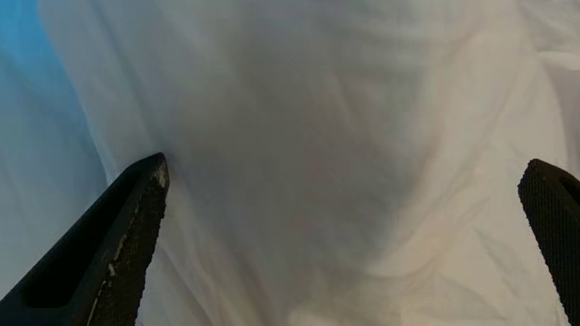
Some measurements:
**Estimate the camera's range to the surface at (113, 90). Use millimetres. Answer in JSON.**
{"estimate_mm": 125}

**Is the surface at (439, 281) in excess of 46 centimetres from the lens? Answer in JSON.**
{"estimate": false}

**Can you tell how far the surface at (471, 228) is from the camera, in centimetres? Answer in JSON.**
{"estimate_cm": 25}

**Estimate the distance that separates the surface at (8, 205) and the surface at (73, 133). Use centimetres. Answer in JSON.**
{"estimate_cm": 4}

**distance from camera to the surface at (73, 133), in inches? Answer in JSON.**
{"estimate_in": 7}

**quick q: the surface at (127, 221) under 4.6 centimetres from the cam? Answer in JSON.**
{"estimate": false}

